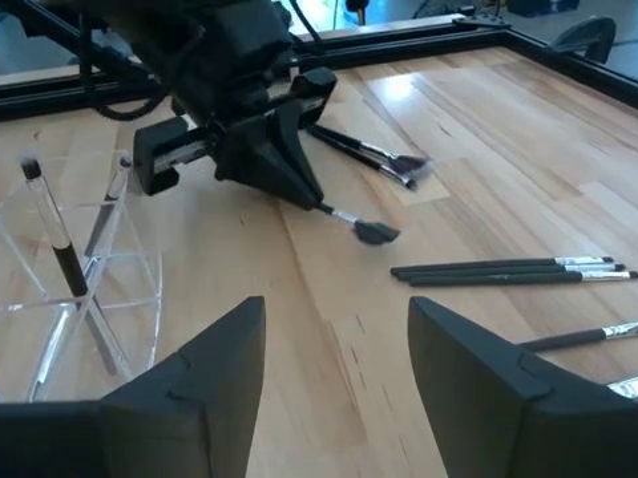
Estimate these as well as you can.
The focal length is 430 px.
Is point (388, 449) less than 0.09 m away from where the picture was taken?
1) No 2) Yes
1

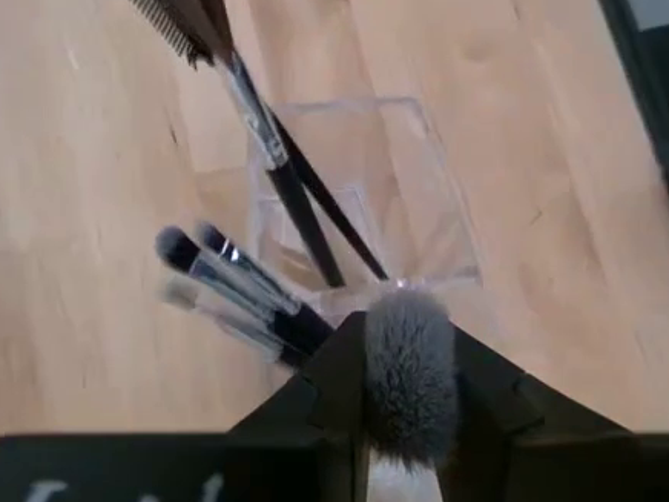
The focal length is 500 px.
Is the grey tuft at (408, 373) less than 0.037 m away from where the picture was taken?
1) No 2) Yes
1

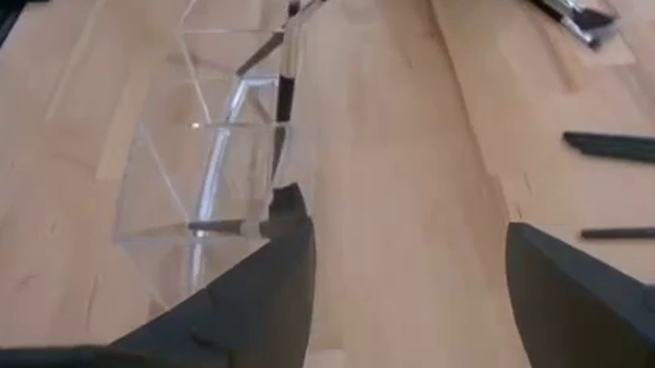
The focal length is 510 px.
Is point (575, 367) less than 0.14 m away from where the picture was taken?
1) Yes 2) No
1

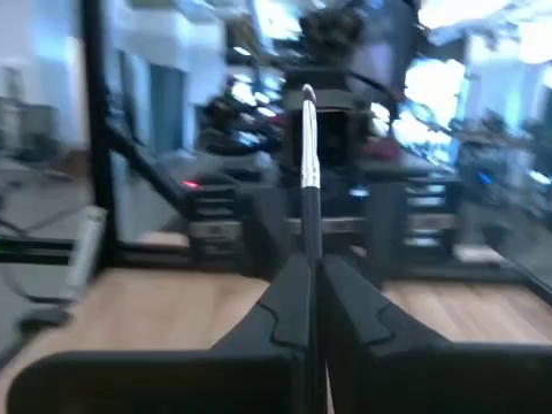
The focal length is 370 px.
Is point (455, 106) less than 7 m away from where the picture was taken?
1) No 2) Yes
2

